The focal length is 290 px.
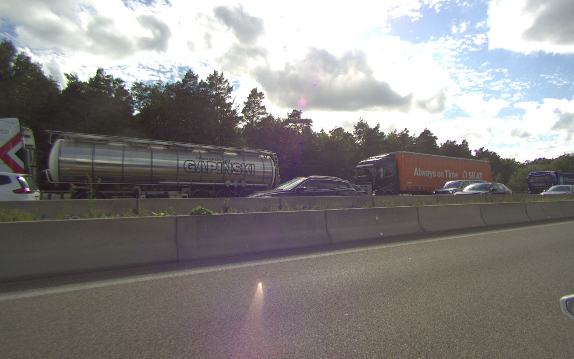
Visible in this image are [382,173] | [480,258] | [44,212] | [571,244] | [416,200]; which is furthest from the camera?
[382,173]

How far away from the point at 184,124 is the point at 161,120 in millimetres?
10203

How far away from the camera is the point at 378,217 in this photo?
8.22m

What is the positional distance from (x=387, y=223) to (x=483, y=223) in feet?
16.0

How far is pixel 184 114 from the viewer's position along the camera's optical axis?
42332 mm

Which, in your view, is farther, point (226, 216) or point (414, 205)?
point (414, 205)

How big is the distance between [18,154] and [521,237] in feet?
59.3

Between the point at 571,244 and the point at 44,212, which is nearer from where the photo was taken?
the point at 44,212

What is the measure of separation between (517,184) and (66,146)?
291ft

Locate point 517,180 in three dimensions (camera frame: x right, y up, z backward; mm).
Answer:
(56764, 184, -73220)

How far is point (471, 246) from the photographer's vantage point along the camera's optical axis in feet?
23.0

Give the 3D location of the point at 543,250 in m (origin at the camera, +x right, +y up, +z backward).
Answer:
(5.73, -1.49, -6.63)

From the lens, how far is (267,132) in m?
53.3

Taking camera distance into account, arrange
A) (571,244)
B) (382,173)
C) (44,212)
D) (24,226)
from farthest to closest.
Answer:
(382,173)
(571,244)
(44,212)
(24,226)

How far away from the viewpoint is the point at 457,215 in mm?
10114

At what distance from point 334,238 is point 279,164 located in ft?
38.5

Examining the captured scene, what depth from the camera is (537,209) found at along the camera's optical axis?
43.4 ft

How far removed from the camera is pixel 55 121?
4477cm

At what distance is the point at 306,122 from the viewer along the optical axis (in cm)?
5510

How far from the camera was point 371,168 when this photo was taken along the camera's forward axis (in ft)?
82.0

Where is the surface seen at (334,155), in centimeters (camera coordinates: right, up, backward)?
(899, 506, -5898)

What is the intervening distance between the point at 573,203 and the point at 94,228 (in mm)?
20993

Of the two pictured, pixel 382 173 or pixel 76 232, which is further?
pixel 382 173
